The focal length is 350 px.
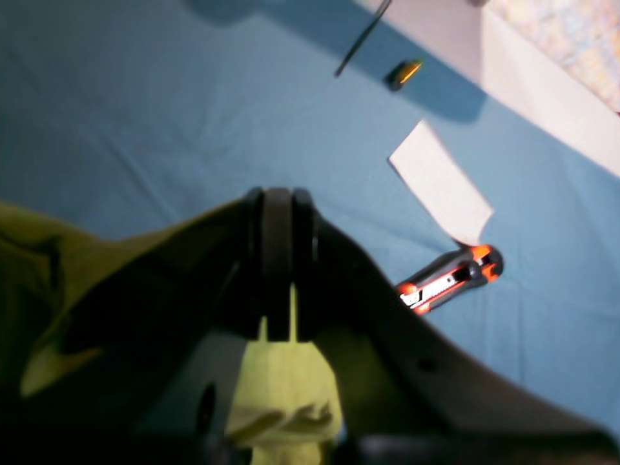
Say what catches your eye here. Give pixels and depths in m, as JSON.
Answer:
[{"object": "table", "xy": [67, 97], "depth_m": 0.222}, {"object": "orange-and-black utility knife", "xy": [447, 279], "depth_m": 0.350}]

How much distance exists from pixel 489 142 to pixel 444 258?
0.628ft

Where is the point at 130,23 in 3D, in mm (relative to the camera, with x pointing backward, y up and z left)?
(-253, 155, 133)

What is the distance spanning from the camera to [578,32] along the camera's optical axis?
685mm

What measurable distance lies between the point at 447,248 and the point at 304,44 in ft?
0.816

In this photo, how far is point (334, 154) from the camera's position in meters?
0.329

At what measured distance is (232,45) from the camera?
29.6cm

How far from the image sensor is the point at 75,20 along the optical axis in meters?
0.234

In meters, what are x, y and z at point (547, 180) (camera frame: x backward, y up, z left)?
(-0.510, 0.072, -0.328)

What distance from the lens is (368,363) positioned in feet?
0.216

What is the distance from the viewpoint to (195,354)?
0.197 feet

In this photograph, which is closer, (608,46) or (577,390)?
(577,390)

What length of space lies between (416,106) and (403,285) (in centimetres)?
20.4

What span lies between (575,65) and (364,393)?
31.45 inches

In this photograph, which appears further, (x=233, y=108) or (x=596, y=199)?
(x=596, y=199)

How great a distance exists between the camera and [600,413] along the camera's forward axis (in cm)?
45.4

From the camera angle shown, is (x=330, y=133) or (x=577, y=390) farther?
(x=577, y=390)

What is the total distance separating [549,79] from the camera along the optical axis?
580 millimetres
